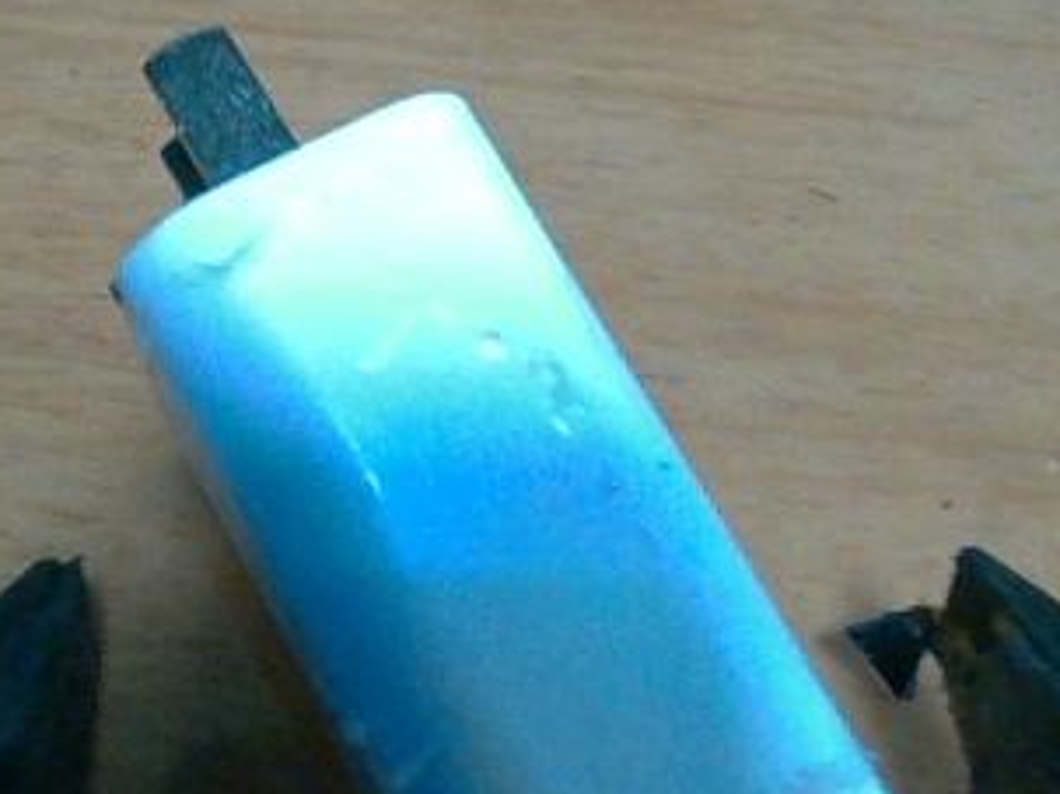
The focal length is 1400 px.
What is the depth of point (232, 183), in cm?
9.4
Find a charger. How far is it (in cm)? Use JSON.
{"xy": [470, 533], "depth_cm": 8.2}
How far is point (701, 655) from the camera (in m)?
0.080
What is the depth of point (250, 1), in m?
0.164
